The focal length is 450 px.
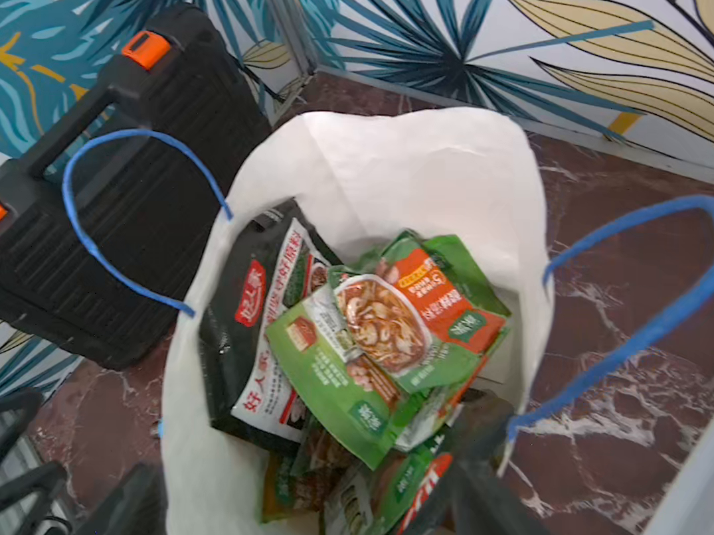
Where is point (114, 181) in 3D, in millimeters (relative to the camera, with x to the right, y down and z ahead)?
(-261, -86, 448)

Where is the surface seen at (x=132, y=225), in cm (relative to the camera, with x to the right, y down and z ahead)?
(-26.0, -4.6, 48.8)

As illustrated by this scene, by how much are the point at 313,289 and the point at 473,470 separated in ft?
1.044

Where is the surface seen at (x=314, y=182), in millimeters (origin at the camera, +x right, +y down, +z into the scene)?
(-38, -69, 380)

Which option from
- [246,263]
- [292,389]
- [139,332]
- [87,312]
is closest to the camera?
[246,263]

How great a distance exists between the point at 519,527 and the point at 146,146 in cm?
48.6

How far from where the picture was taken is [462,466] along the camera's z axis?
9.9 cm

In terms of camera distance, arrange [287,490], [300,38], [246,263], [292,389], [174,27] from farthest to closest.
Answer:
[300,38] → [174,27] → [287,490] → [292,389] → [246,263]

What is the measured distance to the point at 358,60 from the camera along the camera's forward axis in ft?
2.461

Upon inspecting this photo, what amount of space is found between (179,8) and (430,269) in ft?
1.213

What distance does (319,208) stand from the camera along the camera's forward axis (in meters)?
0.396

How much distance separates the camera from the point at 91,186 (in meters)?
0.438

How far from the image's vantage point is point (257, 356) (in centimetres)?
33.5

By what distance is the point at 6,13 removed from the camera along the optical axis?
0.437 meters

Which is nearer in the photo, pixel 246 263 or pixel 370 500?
pixel 246 263

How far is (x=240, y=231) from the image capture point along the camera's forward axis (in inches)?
12.66

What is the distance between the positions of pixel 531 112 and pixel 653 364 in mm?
331

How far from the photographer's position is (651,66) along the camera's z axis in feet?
1.620

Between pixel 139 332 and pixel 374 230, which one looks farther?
pixel 139 332

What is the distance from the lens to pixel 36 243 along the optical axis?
41.3 centimetres

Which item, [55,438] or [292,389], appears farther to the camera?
[55,438]

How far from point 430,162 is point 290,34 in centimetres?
54.0

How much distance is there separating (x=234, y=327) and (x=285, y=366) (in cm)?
5.9
